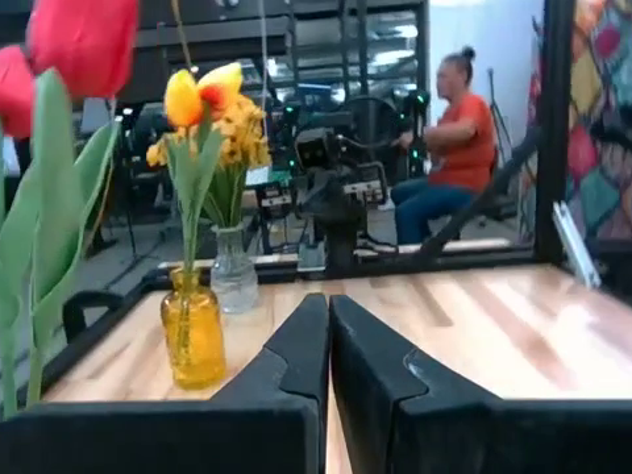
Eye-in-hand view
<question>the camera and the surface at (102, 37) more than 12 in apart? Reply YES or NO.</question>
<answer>NO</answer>
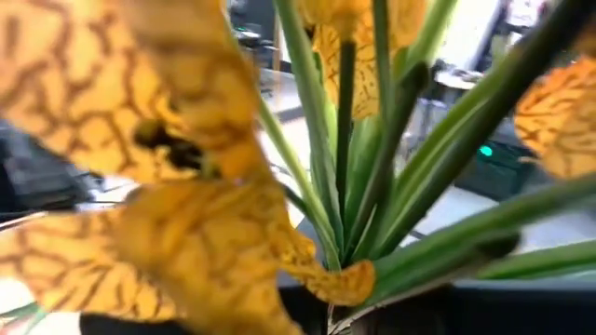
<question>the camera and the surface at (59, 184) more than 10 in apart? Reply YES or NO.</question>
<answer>YES</answer>
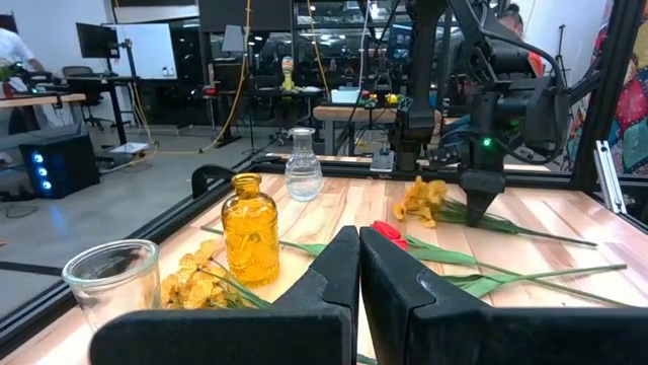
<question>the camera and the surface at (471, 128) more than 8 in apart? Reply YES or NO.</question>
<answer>YES</answer>
